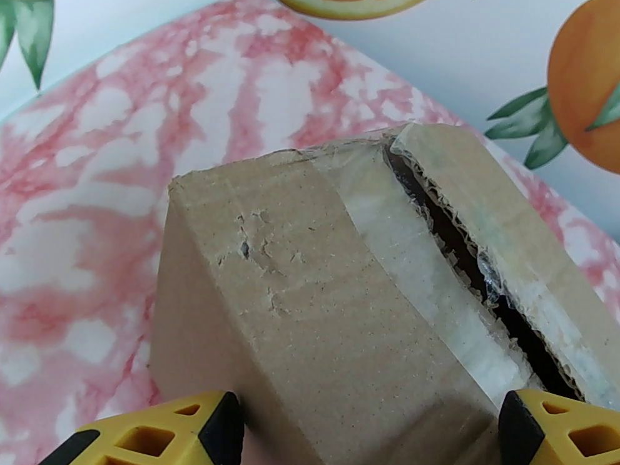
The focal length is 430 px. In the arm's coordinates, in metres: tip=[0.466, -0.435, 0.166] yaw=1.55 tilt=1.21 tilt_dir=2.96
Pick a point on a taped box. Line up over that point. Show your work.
Taped box: at (330, 284)
Spot straight below the gripper: (346, 400)
Error right in the picture: about -0.008 m
Error up in the picture: about 0.024 m
Picture right, in the arm's axes = (cos(yaw), sin(yaw)) = (cos(1.55), sin(1.55)) = (0.021, 1.000)
Picture up, in the arm's axes = (-sin(yaw), cos(yaw)) = (-1.000, 0.021)
Move = error right * picture right + error up * picture up = -0.008 * (0.021, 1.000) + 0.024 * (-1.000, 0.021) = (-0.024, -0.007) m
New position = tip + move = (0.466, -0.435) + (-0.024, -0.007) = (0.442, -0.442) m
Length of the move = sqrt((-0.024)^2 + (-0.007)^2) = 0.025 m
Lined up already (within 0.02 m)? 0.025 >= 0.02, so no
